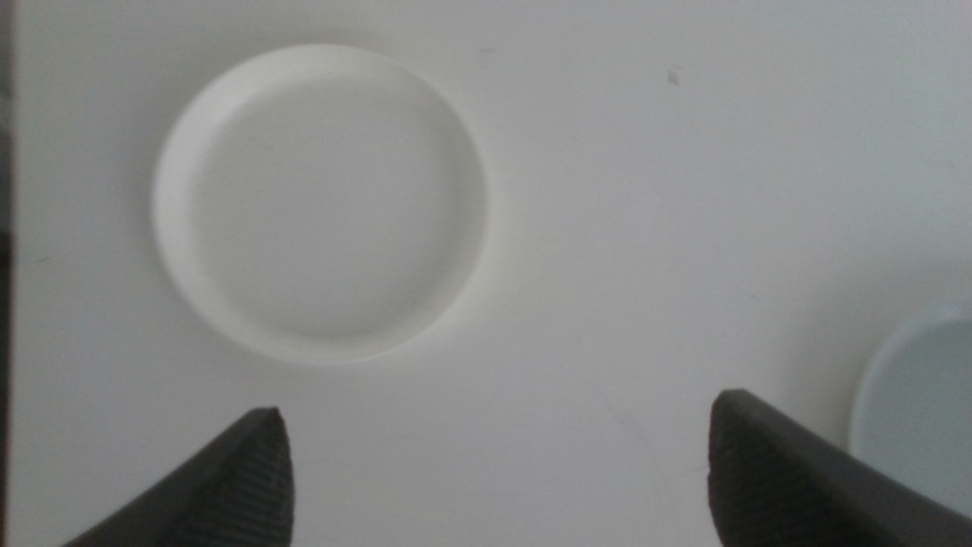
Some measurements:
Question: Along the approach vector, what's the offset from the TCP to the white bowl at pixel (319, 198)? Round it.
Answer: 28 centimetres

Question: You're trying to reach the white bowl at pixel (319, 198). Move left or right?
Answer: Left

